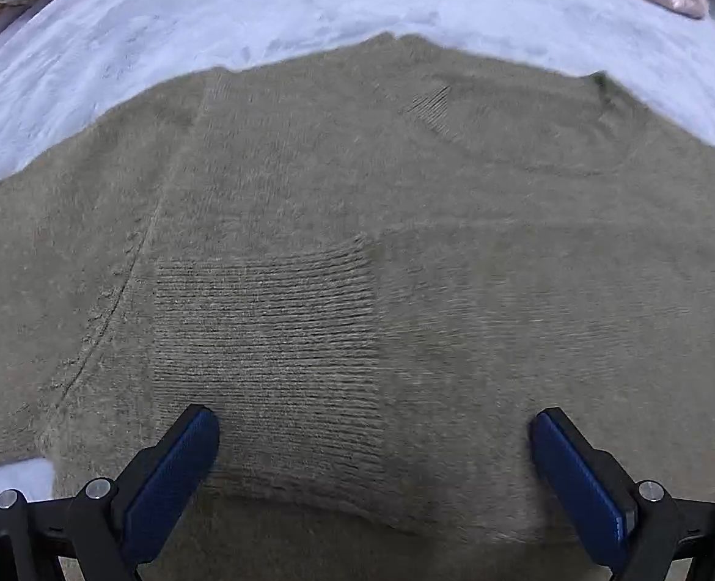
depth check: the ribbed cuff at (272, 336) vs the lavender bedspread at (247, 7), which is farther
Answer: The lavender bedspread.
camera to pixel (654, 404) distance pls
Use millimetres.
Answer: About 108 millimetres.
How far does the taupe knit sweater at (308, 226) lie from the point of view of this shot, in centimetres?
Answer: About 13.2 centimetres.
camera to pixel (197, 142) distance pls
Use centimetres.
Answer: About 14.2 centimetres.
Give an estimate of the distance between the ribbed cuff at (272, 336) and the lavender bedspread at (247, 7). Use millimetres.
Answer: About 233 millimetres.
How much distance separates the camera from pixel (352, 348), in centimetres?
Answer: About 11.7 centimetres.
